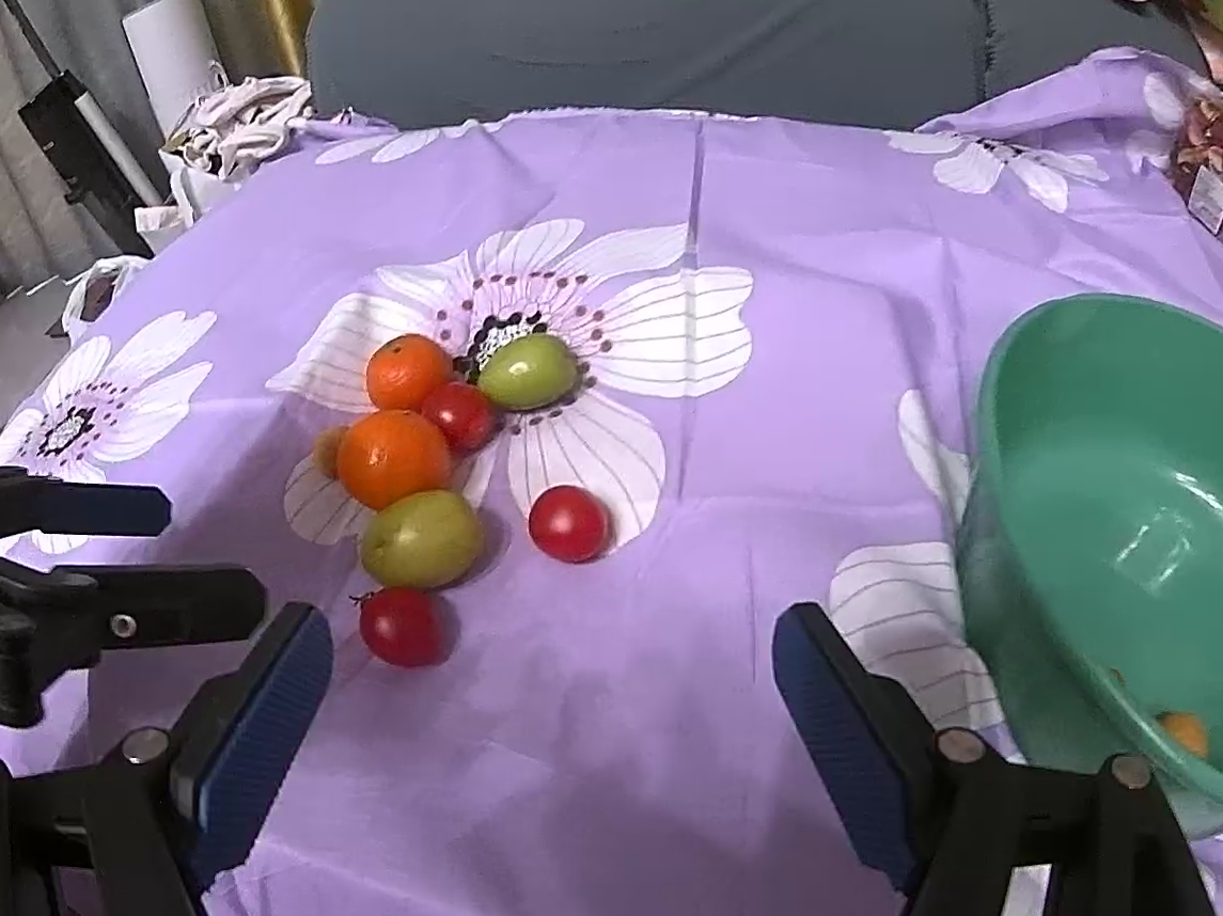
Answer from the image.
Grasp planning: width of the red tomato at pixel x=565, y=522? 29 mm
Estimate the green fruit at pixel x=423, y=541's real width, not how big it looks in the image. 46 mm
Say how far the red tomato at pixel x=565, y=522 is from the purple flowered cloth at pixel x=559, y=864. 121 mm
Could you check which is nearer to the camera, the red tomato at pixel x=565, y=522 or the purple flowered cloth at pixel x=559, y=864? The purple flowered cloth
